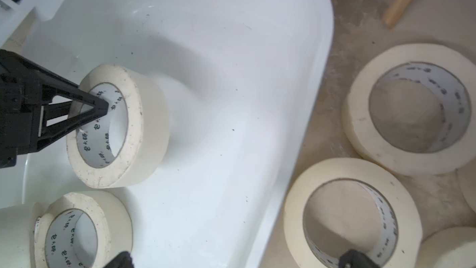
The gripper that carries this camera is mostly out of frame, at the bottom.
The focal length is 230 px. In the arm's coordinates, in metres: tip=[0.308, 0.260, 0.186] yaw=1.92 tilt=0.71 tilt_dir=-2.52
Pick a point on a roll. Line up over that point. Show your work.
Roll: pixel (431, 65)
Spot straight below the gripper: (265, 233)
Offset right in the image ≈ 0.153 m
Offset up in the image ≈ 0.139 m
Image right, in the arm's axes = (cos(yaw), sin(yaw)) = (cos(1.92), sin(1.92)) = (-0.342, 0.940)
Image up, in the arm's axes = (-sin(yaw), cos(yaw)) = (-0.940, -0.342)
Move = offset right * image right + offset up * image up = 0.153 * (-0.342, 0.940) + 0.139 * (-0.940, -0.342) = (-0.183, 0.096) m
Goal = tip + move = (0.308, 0.260) + (-0.183, 0.096) = (0.125, 0.356) m
Distance to move = sqrt((-0.183)^2 + 0.096^2) = 0.207 m
Lined up to begin with (within 0.02 m)? 0.207 >= 0.02, so no
